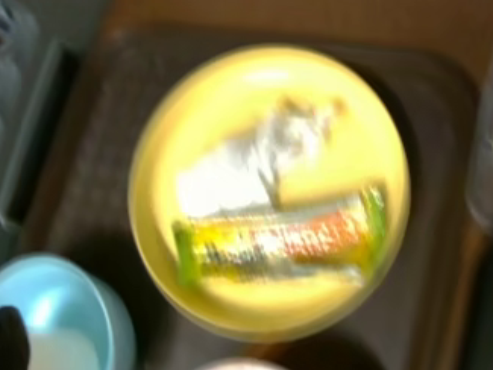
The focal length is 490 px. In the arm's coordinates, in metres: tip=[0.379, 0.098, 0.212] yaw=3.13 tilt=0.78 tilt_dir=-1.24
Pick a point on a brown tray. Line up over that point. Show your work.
Brown tray: pixel (366, 361)
Going straight down, the gripper lands at: (376, 328)
Offset right in the picture ≈ -0.008 m
Offset up in the picture ≈ -0.019 m
Picture right, in the arm's axes = (cos(yaw), sin(yaw)) = (cos(3.13), sin(3.13)) = (-1.000, 0.012)
Picture up, in the arm's axes = (-sin(yaw), cos(yaw)) = (-0.012, -1.000)
Move = offset right * picture right + offset up * picture up = -0.008 * (-1.000, 0.012) + (-0.019) * (-0.012, -1.000) = (0.008, 0.019) m
Target = tip + move = (0.379, 0.098) + (0.008, 0.019) = (0.387, 0.117) m
Distance to move = sqrt(0.008^2 + 0.019^2) = 0.021 m
Lined up before the move (within 0.02 m)? 0.021 >= 0.02, so no
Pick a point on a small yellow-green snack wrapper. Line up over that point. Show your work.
Small yellow-green snack wrapper: pixel (322, 238)
Going straight down, the gripper lands at: (376, 328)
Offset right in the picture ≈ -0.029 m
Offset up in the picture ≈ 0.054 m
Picture right, in the arm's axes = (cos(yaw), sin(yaw)) = (cos(3.13), sin(3.13)) = (-1.000, 0.012)
Picture up, in the arm's axes = (-sin(yaw), cos(yaw)) = (-0.012, -1.000)
Move = offset right * picture right + offset up * picture up = -0.029 * (-1.000, 0.012) + 0.054 * (-0.012, -1.000) = (0.028, -0.054) m
Target = tip + move = (0.379, 0.098) + (0.028, -0.054) = (0.407, 0.044) m
Distance to move = sqrt(0.028^2 + (-0.054)^2) = 0.061 m
Lined up before the move (within 0.02 m)? 0.061 >= 0.02, so no
